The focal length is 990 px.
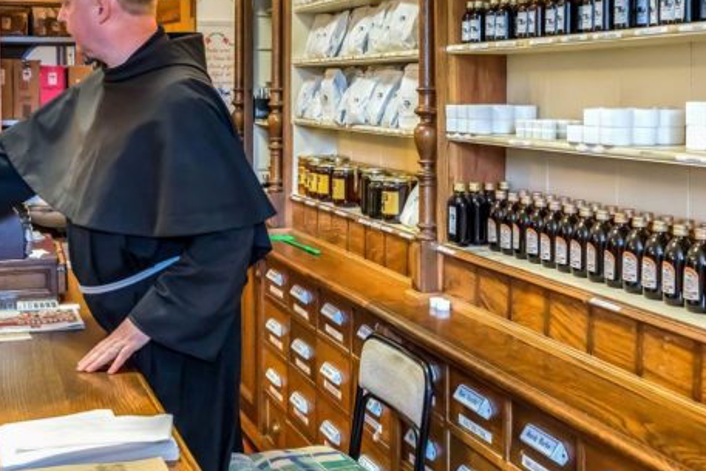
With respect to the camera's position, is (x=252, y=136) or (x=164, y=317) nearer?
(x=164, y=317)

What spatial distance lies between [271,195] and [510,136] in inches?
83.5

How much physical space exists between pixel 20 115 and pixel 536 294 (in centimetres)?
415

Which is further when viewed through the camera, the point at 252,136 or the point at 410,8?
the point at 252,136

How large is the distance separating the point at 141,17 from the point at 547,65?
124cm

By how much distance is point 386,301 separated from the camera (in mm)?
3076

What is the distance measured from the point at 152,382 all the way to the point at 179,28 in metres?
3.43

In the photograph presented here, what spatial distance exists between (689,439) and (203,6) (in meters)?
4.92

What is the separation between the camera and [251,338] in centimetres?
457

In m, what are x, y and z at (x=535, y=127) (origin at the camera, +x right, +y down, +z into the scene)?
(0.49, -0.29, 2.67)

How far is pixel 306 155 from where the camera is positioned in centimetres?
459

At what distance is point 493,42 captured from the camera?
279cm

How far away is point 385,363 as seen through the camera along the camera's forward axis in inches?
98.5

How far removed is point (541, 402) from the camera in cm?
215

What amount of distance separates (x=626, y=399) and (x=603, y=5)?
934mm

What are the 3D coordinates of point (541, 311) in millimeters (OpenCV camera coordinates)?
(487, 193, 2587)

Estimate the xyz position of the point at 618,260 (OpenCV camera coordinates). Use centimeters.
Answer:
(63, 6, 238)

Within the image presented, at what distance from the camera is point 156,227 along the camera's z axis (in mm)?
2117

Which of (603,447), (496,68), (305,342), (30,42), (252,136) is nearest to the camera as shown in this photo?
(603,447)

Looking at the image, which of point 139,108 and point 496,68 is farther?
point 496,68

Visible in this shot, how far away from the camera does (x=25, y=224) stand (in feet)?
9.37

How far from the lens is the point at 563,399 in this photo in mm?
2150

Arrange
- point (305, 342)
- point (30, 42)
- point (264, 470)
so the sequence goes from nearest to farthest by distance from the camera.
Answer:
1. point (264, 470)
2. point (305, 342)
3. point (30, 42)
